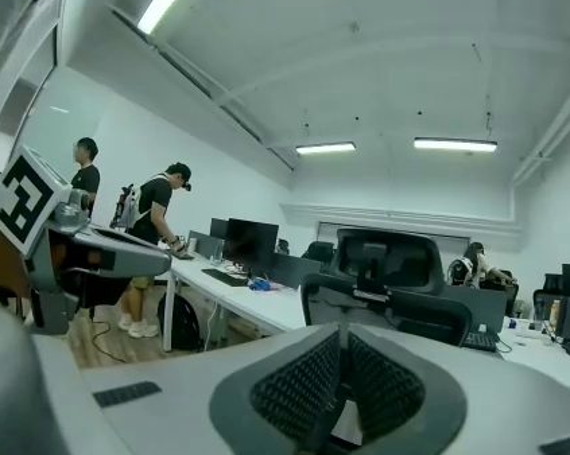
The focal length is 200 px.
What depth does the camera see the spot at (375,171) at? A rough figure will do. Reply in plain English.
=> The spot at (375,171) lies at roughly 409 centimeters from the camera.
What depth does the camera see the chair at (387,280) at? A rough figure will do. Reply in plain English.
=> The chair at (387,280) lies at roughly 47 centimeters from the camera.
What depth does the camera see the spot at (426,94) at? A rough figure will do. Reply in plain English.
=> The spot at (426,94) lies at roughly 211 centimeters from the camera.
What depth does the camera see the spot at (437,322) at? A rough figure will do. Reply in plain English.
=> The spot at (437,322) lies at roughly 38 centimeters from the camera.
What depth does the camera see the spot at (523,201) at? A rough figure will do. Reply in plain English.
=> The spot at (523,201) lies at roughly 205 centimeters from the camera.
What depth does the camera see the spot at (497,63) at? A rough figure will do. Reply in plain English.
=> The spot at (497,63) lies at roughly 109 centimeters from the camera.
